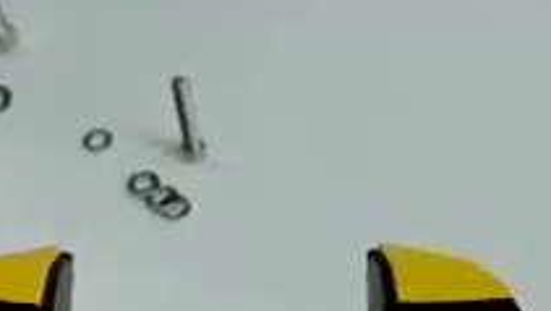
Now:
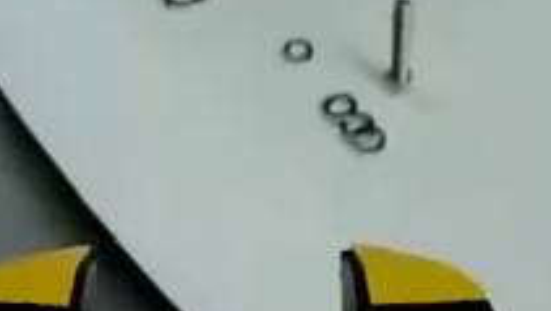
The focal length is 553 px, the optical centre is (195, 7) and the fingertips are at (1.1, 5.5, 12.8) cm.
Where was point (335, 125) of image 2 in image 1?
[142, 200]
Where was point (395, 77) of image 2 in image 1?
[189, 148]
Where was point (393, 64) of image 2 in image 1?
[184, 137]
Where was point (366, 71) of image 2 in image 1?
[163, 148]
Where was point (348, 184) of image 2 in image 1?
[162, 250]
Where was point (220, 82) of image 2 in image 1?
[30, 179]
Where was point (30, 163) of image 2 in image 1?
out of view
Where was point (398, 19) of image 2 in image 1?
[178, 97]
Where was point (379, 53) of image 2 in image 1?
[171, 130]
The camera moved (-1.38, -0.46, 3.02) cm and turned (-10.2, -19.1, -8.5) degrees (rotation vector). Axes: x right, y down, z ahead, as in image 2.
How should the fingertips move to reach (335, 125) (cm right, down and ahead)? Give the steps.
Match in image 1: (142, 200)
Lens distortion: too large to triangulate
Depth: about 28.1 cm
Right of the camera: about 7.4 cm
Down from the camera: about 6.2 cm
Offset = (right, down, depth) - fingertips = (7.4, 6.2, 28.1) - (1.1, 5.5, 12.8) = (6.3, 0.7, 15.3) cm
Would closing now pinch that exact spot? no
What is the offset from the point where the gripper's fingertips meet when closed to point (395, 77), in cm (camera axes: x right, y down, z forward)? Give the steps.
Match in image 1: (189, 148)
Lens distortion: too large to triangulate
Depth: about 28.5 cm
Right of the camera: about 10.8 cm
Down from the camera: about 3.8 cm
Offset = (right, down, depth) - fingertips = (10.8, 3.8, 28.5) - (1.1, 5.5, 12.8) = (9.7, -1.7, 15.7) cm
Would closing now pinch that exact spot? no
